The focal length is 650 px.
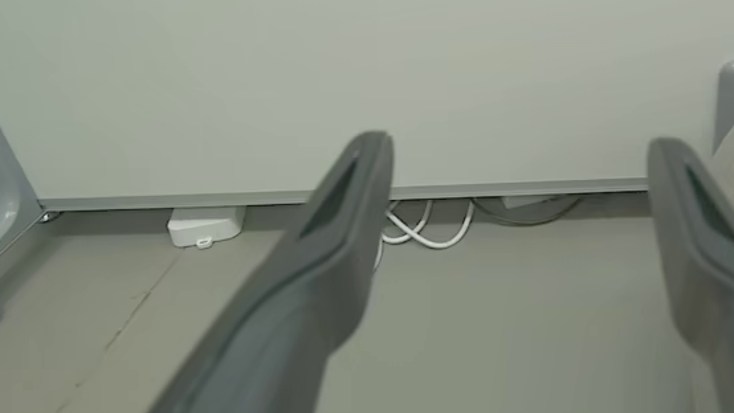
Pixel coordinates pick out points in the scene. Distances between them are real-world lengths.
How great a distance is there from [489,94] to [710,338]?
0.699m

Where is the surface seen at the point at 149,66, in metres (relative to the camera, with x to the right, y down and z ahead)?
(-0.255, -0.170, 0.835)

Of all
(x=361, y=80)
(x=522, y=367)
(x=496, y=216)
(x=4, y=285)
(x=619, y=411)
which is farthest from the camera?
(x=4, y=285)

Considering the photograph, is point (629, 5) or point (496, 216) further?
point (496, 216)

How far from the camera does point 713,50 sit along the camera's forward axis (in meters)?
0.648

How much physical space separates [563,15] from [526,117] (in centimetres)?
13.8

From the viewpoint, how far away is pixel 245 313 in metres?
0.081

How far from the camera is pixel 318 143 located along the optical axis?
849mm

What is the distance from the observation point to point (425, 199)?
86.5cm

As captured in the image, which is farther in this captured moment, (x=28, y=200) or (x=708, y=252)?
(x=28, y=200)

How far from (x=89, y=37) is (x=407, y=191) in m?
0.415

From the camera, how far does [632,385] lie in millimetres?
639

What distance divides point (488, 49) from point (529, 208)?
26.1 centimetres

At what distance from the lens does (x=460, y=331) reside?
751mm

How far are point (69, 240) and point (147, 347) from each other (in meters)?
0.302

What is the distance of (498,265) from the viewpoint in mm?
819

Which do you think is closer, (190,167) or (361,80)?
(361,80)

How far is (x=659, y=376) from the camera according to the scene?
0.637m

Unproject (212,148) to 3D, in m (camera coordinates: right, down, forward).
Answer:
(-0.192, -0.077, 0.892)

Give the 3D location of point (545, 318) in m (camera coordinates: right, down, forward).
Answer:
(0.200, 0.129, 0.736)

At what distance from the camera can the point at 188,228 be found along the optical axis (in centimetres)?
98.1

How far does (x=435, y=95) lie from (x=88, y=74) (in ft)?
1.385

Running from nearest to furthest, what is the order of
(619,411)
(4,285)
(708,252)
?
(708,252) < (619,411) < (4,285)
